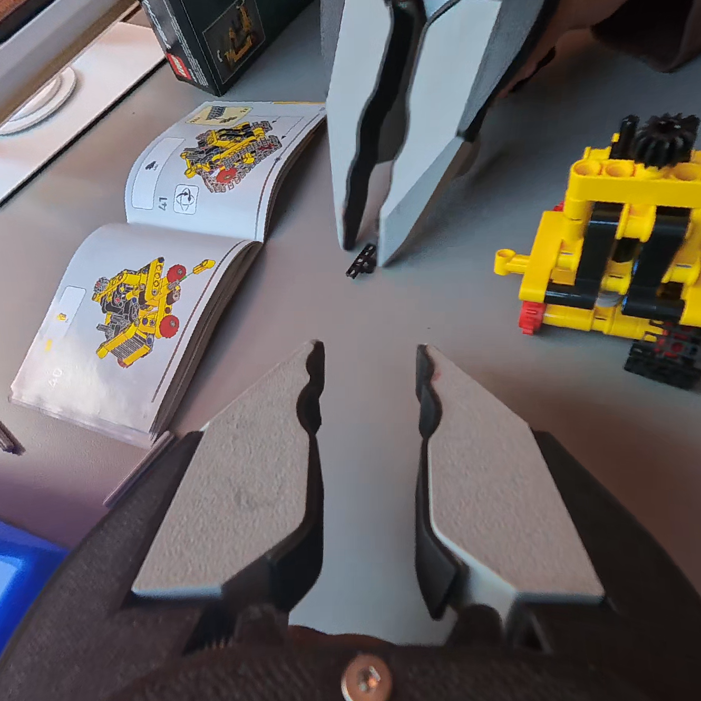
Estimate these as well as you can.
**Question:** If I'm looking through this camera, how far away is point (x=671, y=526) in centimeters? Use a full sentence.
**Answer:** The distance from the camera to point (x=671, y=526) is 12.8 centimetres.

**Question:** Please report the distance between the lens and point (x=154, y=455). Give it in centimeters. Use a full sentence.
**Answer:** From where the picture was taken, point (x=154, y=455) is about 18.9 centimetres away.

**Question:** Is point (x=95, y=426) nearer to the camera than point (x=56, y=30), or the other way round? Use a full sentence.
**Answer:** Of point (x=56, y=30) and point (x=95, y=426), the one in front from the camera's view is point (x=95, y=426).

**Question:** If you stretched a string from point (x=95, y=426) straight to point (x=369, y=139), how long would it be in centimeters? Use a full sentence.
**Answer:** Point (x=95, y=426) and point (x=369, y=139) are 18.3 centimetres apart.

